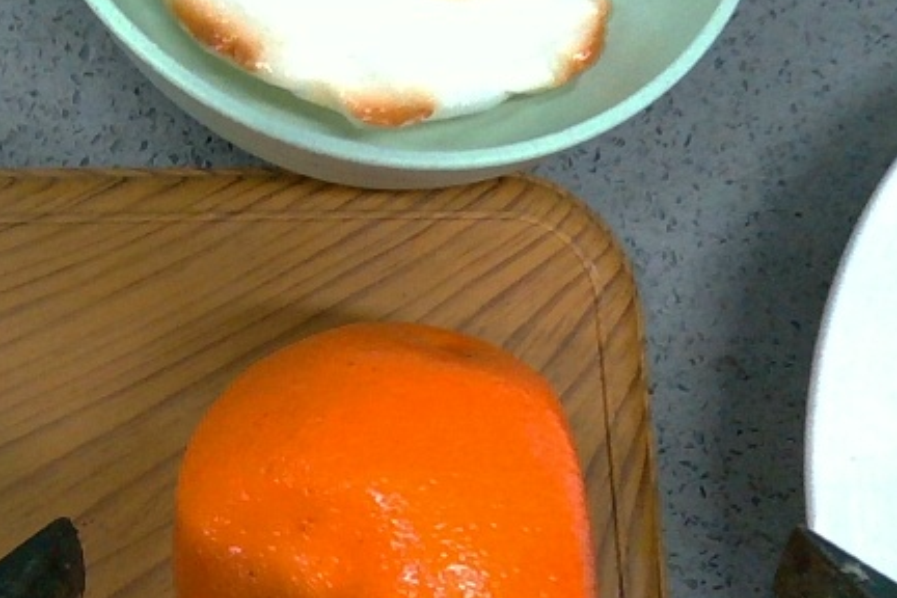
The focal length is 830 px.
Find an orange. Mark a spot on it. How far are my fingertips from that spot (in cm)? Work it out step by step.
Where the fingertips would meet: at (429, 553), depth ≈ 10.2 cm
Orange: at (385, 576), depth ≈ 9.8 cm
Ahead = object depth − fingertip depth = 9.8 − 10.2 = -0.4 cm
Right of the fingertips ≈ -0.6 cm
Down from the fingertips ≈ 0.2 cm
Total distance = √(ahead² + right² + down²) = √((-0.4)² + (-0.6)² + 0.2²) = 0.7 cm
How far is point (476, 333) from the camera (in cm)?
17.4
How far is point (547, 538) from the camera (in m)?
0.103
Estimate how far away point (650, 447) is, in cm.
17.7
